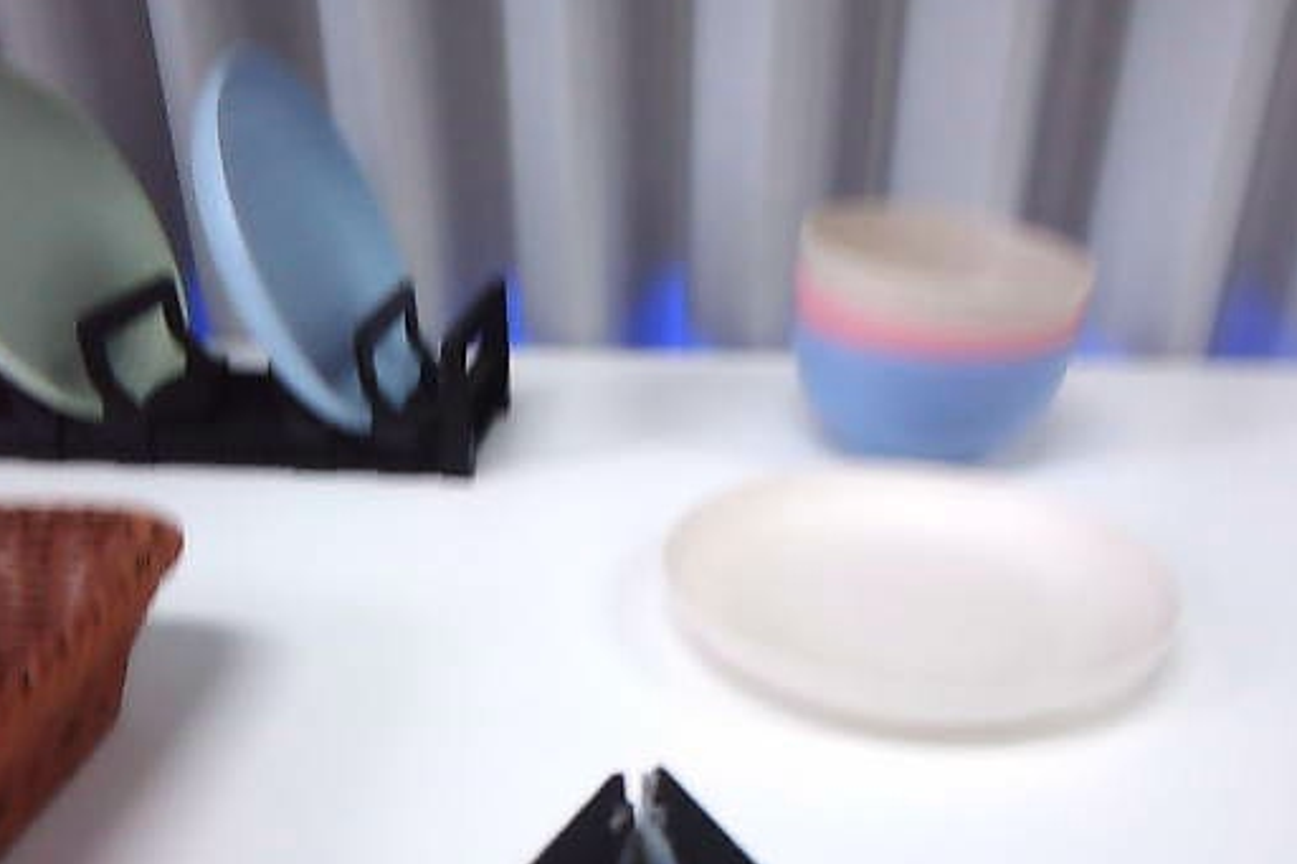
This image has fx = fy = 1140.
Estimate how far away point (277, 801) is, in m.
0.369
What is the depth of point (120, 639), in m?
0.360
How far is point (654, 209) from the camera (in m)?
0.775
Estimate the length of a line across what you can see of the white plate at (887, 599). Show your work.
True size ≈ 18.8 cm
Edge pixels: (670, 590), (1176, 612)
Apparent size = √((1176 − 670)² + (612 − 590)²) = 506 px
